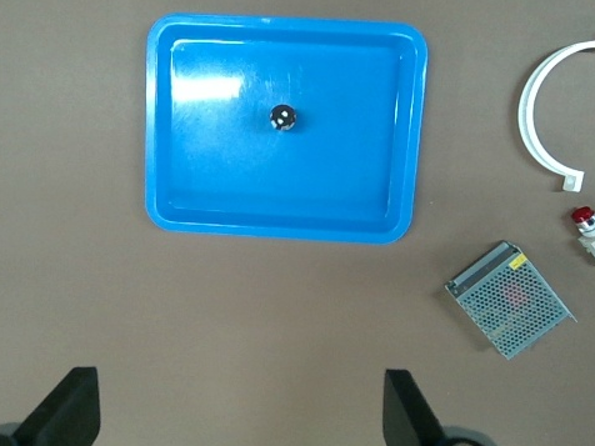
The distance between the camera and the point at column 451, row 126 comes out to 61.8 cm.
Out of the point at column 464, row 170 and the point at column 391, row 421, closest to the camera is the point at column 391, row 421.
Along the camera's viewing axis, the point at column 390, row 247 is 64.8 cm out.
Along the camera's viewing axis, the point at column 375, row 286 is 65.8 cm out.
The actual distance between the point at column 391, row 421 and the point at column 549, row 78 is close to 59.3 cm.
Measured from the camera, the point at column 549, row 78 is 60.7 cm away.
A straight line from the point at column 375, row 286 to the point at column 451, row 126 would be 22.9 cm long.
